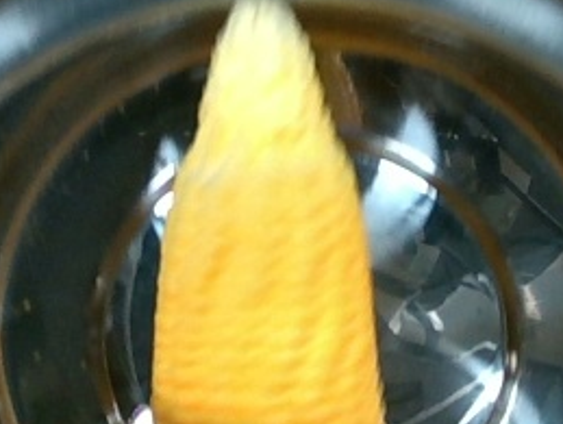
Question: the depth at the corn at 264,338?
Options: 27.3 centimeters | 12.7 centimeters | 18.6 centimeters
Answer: 18.6 centimeters

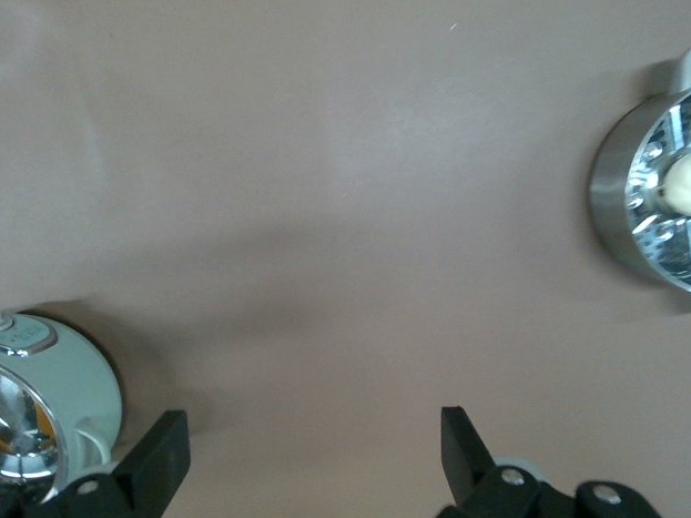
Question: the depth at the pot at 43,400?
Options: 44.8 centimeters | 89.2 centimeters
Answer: 44.8 centimeters

